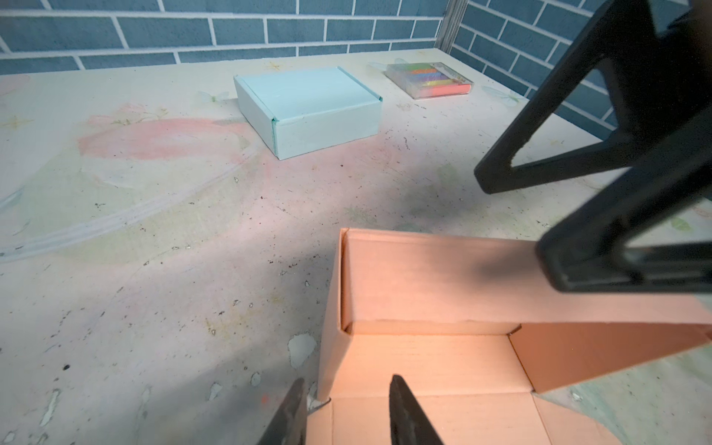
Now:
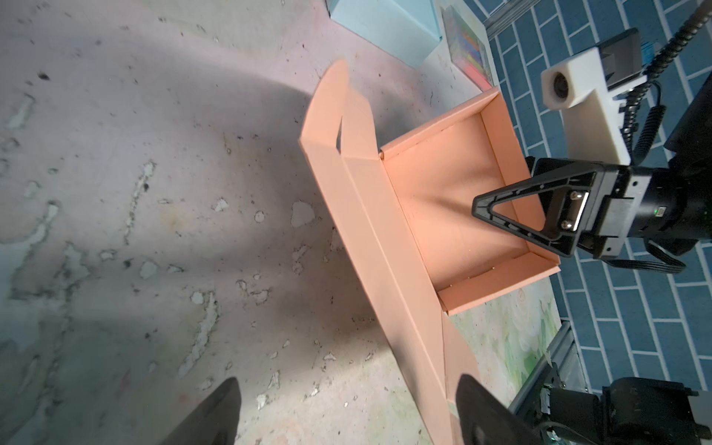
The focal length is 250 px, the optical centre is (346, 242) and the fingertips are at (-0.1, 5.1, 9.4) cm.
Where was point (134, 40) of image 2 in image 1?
[127, 294]
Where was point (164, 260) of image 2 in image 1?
out of view
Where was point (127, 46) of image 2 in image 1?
[123, 301]
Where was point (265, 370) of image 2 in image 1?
out of view
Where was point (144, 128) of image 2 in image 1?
[139, 360]
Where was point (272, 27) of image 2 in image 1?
[231, 204]
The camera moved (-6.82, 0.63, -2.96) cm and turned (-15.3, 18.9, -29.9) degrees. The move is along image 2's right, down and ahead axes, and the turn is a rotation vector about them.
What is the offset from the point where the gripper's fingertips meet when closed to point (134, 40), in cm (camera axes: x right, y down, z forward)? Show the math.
Same point in image 1: (127, 294)
Lens distortion: small
Corrected for the turn = (127, 294) rotated by (15.3, -18.9, 29.9) degrees = (-82, 23)
Disparity in x = -82 - 134 = -216 px
Pixels from centre = -82 - 346 = -428 px
Depth = (focal length * move right - pixels from centre * move ahead) / disparity = (250 * (-6.82) - (-428) * (-2.96)) / (-216) = (-1705 - 1266.88) / (-216) = -2971.88 / (-216) = 13.8 cm
Right of the camera: about -11.7 cm
Down from the camera: about -10.5 cm
Offset = (right, down, depth) - fingertips = (-11.7, -10.5, 13.8) - (-0.1, 5.1, 9.4) = (-11.6, -15.6, 4.4) cm
Between the fingers? no
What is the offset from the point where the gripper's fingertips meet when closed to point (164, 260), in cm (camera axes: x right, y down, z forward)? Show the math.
Same point in image 1: out of view, so can't triangulate
Depth: about 12.8 cm
Right of the camera = (x - centre x) * depth / focal length = (164 - 346) * 12.8 / 250 = -9.3 cm
Down from the camera = (y - centre y) * depth / focal length = (260 - 242) * 12.8 / 250 = 0.9 cm
Offset = (right, down, depth) - fingertips = (-9.3, 0.9, 12.8) - (-0.1, 5.1, 9.4) = (-9.2, -4.2, 3.4) cm
Between the fingers? no
